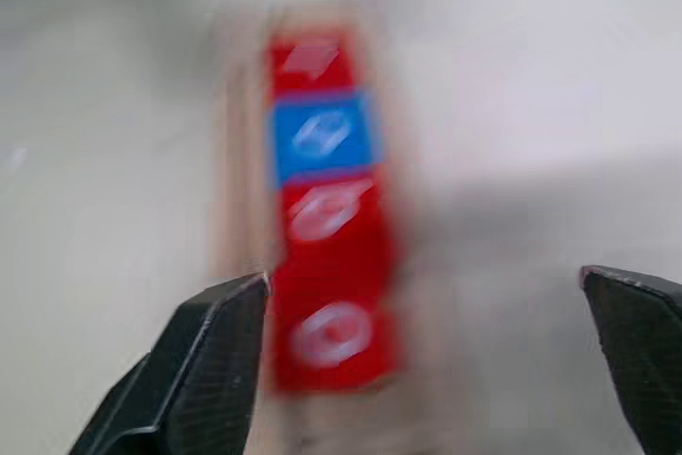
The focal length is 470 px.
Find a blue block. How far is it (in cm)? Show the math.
Position in the image: (323, 137)
Edges: (273, 144), (372, 129)
Size in pixels = √((372 - 273)² + (144 - 129)²) = 100 px
True size ≈ 3.2 cm
Depth = focal length × true size / size in pixels = 470 × 3.2 / 100 = 15.0 cm
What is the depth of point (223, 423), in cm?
7.1
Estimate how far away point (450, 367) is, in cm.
12.2
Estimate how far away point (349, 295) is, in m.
0.125
